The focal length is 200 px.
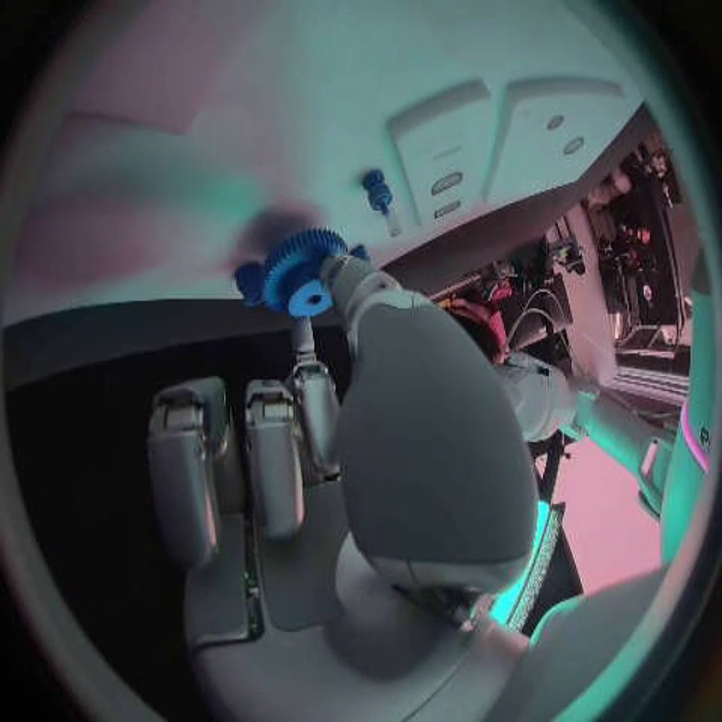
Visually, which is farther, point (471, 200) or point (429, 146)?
point (471, 200)

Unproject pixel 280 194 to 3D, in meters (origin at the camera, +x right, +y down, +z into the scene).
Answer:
(-0.040, -0.071, 0.090)

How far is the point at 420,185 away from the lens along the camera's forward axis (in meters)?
0.111

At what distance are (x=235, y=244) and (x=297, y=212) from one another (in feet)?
0.140

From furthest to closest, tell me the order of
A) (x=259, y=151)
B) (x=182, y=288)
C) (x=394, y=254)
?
(x=394, y=254) > (x=182, y=288) > (x=259, y=151)

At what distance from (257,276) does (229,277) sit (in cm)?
2.6

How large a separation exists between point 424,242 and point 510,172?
12.7 centimetres

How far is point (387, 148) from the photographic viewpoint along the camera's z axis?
8.3 cm

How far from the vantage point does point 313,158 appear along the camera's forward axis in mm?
77

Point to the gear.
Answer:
(301,271)

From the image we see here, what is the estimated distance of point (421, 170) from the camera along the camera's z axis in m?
0.097

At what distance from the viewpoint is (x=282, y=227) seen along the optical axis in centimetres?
11.6

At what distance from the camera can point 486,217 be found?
0.645ft

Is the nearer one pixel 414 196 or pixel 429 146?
pixel 429 146

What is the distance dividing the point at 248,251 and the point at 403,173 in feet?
0.358

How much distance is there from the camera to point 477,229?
0.741 ft

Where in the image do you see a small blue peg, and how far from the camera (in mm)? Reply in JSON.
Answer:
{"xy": [376, 191], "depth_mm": 103}

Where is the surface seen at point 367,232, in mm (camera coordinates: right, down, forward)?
(11, -90, 164)

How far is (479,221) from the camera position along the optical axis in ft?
0.670
